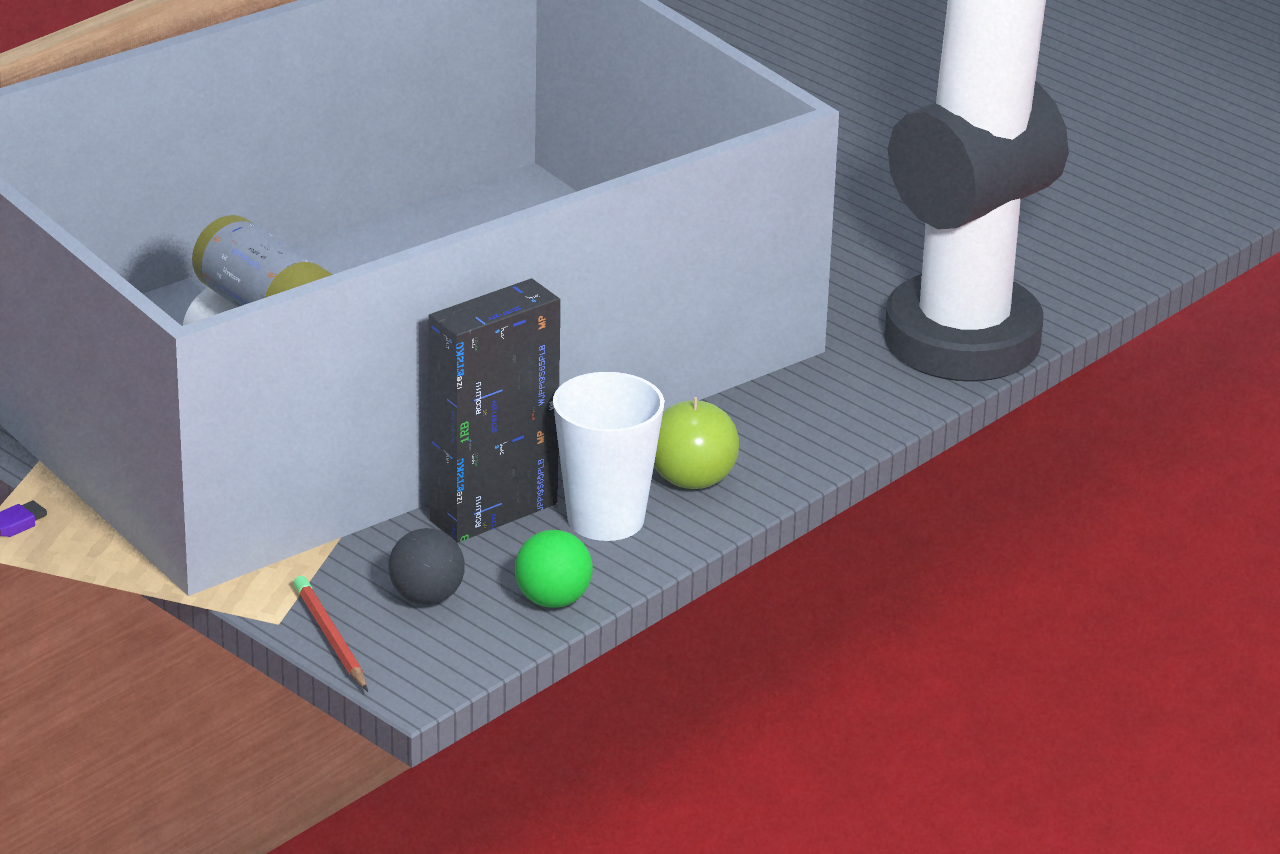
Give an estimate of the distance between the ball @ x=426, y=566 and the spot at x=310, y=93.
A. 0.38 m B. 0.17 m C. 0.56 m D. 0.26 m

C

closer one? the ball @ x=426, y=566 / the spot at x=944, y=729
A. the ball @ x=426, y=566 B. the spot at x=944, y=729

A

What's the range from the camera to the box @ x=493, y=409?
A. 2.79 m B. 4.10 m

A

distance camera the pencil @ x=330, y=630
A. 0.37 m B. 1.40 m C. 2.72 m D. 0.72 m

C

